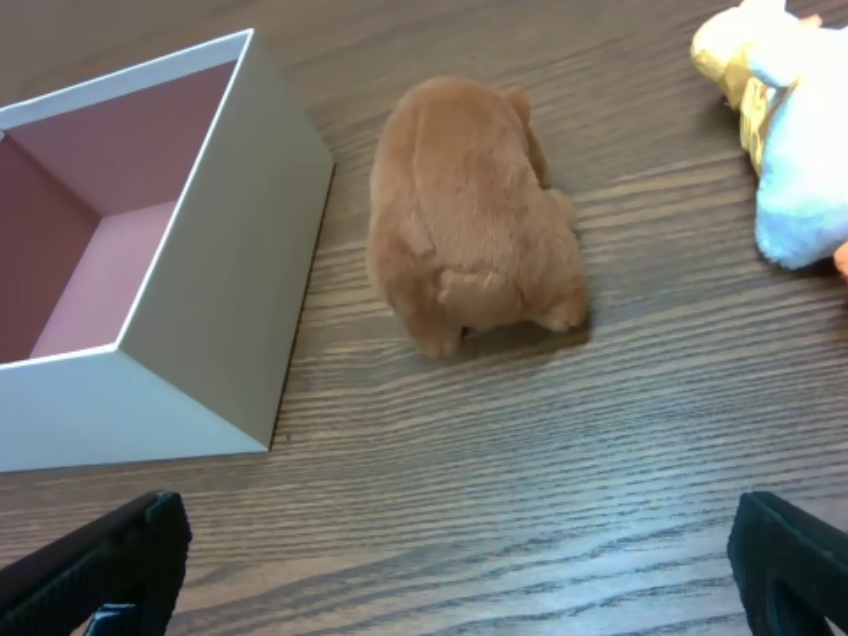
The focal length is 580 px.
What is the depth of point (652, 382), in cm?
22.0
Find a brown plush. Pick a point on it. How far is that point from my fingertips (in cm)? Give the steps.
Where the fingertips would meet: pixel (449, 526), depth ≈ 9.5 cm
Brown plush: pixel (477, 267), depth ≈ 20.6 cm
Ahead = object depth - fingertip depth = 20.6 - 9.5 = 11.1 cm
Right of the fingertips ≈ 1.0 cm
Down from the fingertips ≈ -5.2 cm
Total distance = √(ahead² + right² + down²) = √(11.1² + 1.0² + (-5.2)²) = 12.3 cm
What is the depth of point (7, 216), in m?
0.337
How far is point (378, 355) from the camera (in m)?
0.268
